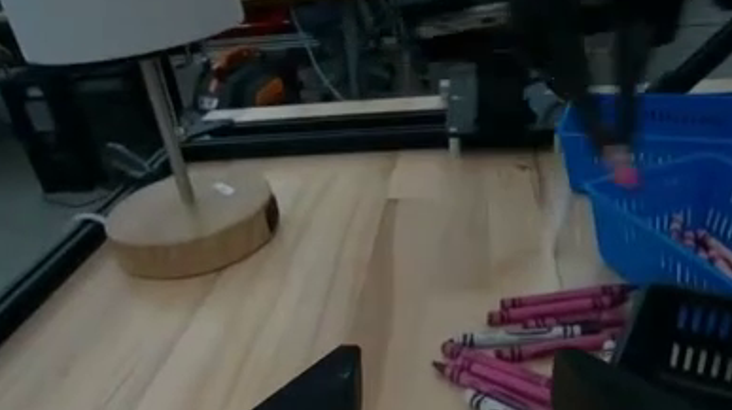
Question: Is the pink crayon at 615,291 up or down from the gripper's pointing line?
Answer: down

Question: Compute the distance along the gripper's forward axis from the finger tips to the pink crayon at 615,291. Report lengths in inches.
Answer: approximately 10.8 inches

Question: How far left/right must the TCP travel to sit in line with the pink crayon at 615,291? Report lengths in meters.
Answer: right 0.125 meters

